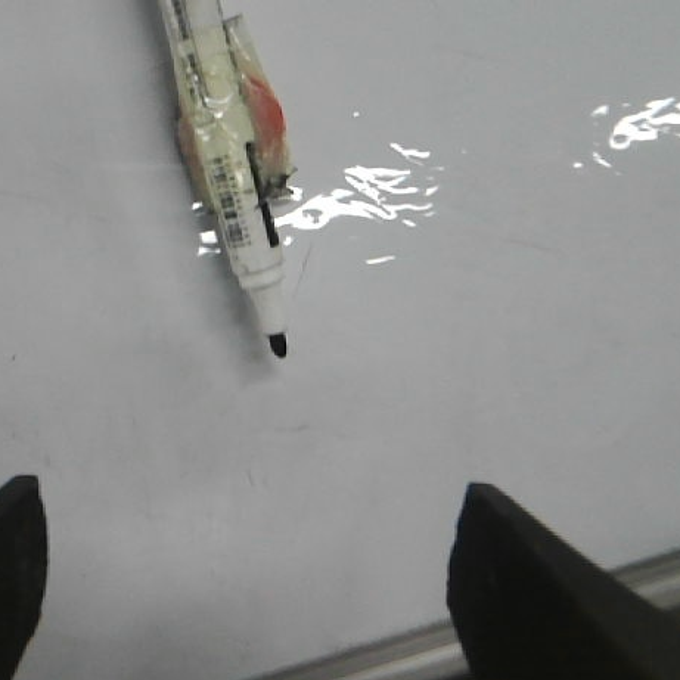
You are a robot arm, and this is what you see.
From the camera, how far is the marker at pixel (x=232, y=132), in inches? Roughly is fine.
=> 7 inches
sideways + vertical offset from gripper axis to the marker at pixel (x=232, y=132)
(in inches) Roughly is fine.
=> Left by 0 inches, up by 2 inches
